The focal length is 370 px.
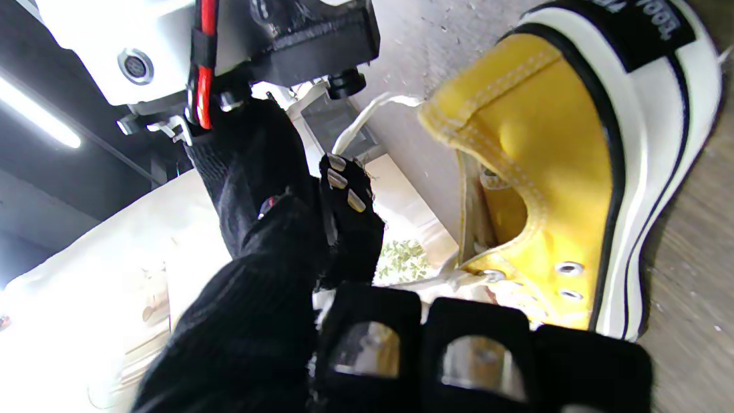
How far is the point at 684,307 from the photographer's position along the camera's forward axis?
0.478 ft

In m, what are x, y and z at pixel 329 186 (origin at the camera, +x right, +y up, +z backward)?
(-0.020, 0.010, -0.196)

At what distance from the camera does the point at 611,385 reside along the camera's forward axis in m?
0.08

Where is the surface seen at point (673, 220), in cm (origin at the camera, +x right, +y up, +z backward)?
(10.8, -0.5, -12.7)

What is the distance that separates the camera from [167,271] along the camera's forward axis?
2.529 feet

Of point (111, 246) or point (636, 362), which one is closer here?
point (636, 362)

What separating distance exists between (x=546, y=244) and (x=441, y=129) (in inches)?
2.14

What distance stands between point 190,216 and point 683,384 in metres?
0.88

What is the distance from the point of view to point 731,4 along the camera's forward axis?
8.0 cm

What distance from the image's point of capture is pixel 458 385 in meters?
0.08

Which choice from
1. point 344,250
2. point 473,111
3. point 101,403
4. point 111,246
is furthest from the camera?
point 111,246

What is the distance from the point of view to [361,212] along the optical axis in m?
0.20

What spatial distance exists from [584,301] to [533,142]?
0.241 feet

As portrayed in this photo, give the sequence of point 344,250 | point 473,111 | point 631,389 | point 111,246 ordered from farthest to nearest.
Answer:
point 111,246 → point 344,250 → point 473,111 → point 631,389

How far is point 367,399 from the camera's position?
0.08 m

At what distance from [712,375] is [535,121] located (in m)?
0.15

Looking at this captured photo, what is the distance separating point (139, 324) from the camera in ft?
2.36

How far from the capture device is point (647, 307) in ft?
0.56

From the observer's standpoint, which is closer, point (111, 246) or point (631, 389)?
point (631, 389)

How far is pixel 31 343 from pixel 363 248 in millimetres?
1014

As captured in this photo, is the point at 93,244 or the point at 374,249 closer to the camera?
the point at 374,249

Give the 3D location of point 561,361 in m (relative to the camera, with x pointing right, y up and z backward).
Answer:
(0.045, -0.036, -0.082)

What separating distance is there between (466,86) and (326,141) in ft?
2.27
